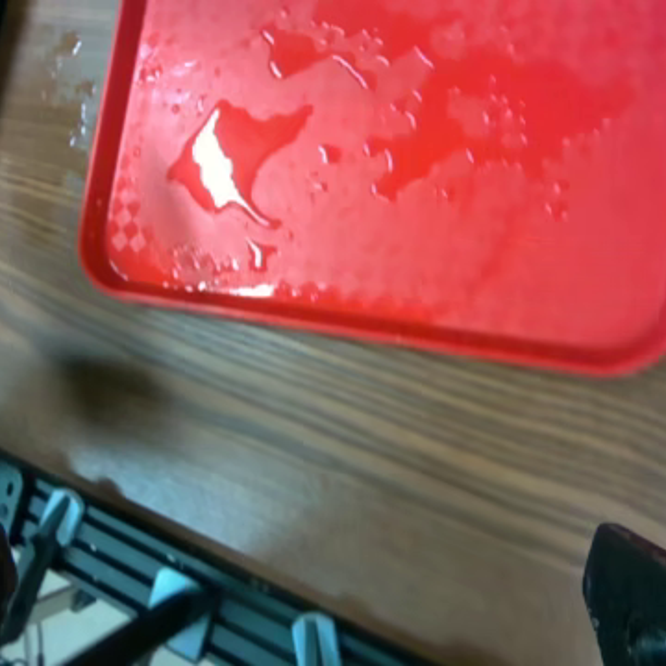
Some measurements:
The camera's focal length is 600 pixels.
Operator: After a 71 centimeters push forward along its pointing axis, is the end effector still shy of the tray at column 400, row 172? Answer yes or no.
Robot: no
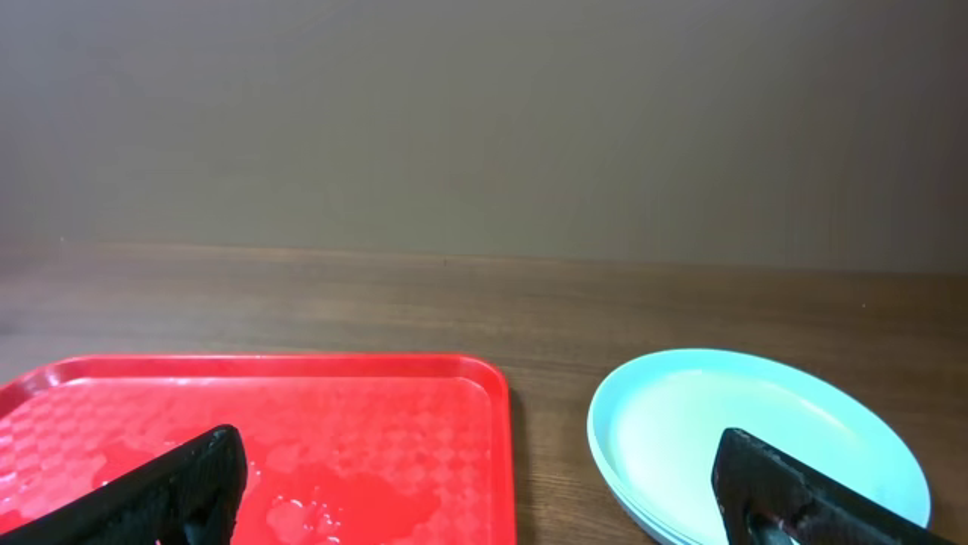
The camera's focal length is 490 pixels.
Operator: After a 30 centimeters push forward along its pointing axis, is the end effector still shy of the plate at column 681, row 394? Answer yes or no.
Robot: no
